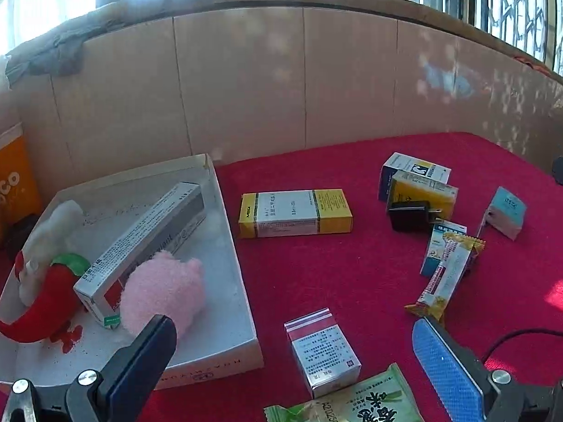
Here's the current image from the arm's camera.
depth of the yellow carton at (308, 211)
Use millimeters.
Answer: About 292 millimeters.
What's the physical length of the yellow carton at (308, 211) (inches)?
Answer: I'd say 4.5 inches.
